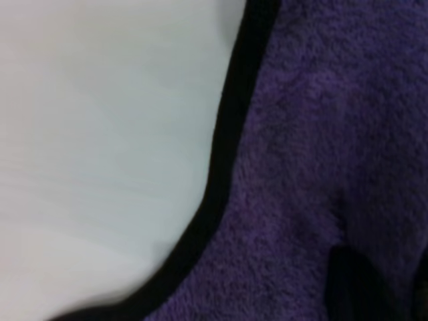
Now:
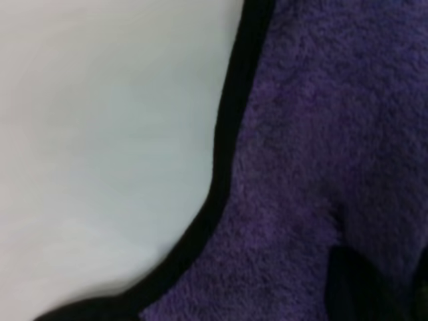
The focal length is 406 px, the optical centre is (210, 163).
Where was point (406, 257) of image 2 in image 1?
on the gripper
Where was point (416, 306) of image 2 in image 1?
on the gripper
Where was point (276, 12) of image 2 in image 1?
moved
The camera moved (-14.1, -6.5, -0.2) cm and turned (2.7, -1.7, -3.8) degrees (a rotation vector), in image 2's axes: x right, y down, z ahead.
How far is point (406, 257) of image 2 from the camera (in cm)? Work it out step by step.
Same point in image 1: it moves with the camera, so can't triangulate
Depth by eye ~ 11.4 cm
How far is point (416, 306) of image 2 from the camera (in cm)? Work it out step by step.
Same point in image 1: it moves with the camera, so can't triangulate
Depth by eye ~ 10.8 cm
